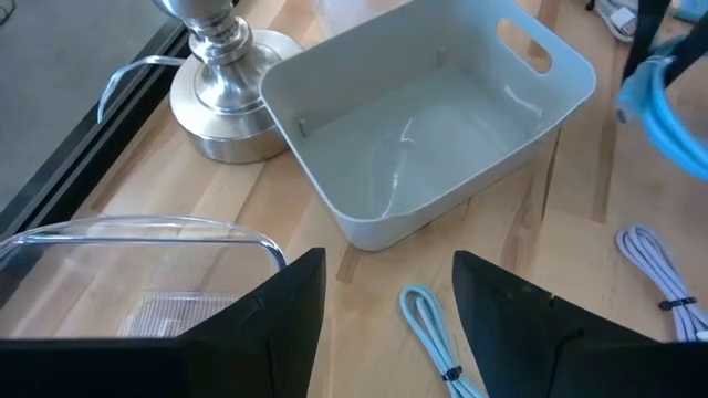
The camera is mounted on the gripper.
I want to know how far pixel (632, 313) is from the camera. Report lengths in cm. No need to be exact. The depth is 24 centimeters.
Tell me the distance from the viewpoint to pixel (224, 76). Report lengths in cm. No need to be exact. Depth: 28 centimeters.
What distance separates pixel (224, 76) from pixel (177, 232)? Report lengths in cm. No need to be exact. Straight line: 13 centimeters.
How much greater is the camera distance to pixel (664, 27) than to pixel (229, 79)? Report lengths in cm. No need to be exact. Pixel (664, 27) is 7 centimeters farther back.
Of pixel (23, 324) and pixel (311, 318), which lies nearer to the camera? Pixel (311, 318) is nearer.
Give me the depth of pixel (177, 232). Report lengths in cm. No need to be exact. It's roughly 29 centimeters from the lens.
Determine the distance from pixel (229, 79) to pixel (632, 313). Report lengths in cm. No need to be exact. Roughly 34 centimeters.
